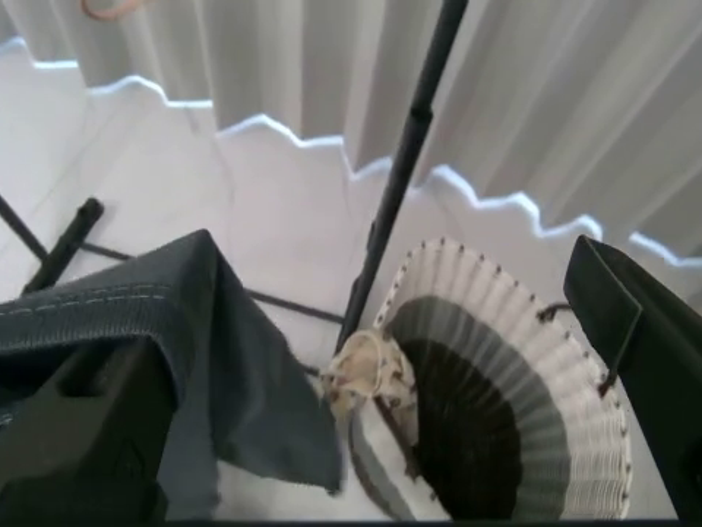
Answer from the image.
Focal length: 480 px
<question>Need the camera-distance difference: the surface at (316, 210) minus the surface at (442, 393).</question>
<answer>0.28 m</answer>
<question>farther from camera: the surface at (373, 54) or the surface at (263, 220)?</question>
<answer>the surface at (263, 220)</answer>
<question>Of the surface at (0, 63) and the surface at (483, 434), which sits deeper in the scene?</question>
<answer>the surface at (0, 63)</answer>
<question>Determine whether the surface at (386, 280) is located at a distance greater than 0.6 m from the camera.</question>
<answer>yes</answer>
<question>Give me the direct distance from the surface at (386, 280) to the surface at (373, 54).</question>
<answer>0.54 m</answer>
<question>If you stretched a string from the surface at (442, 393) straight to the surface at (263, 220), how long would it be?</question>
<answer>0.64 m</answer>
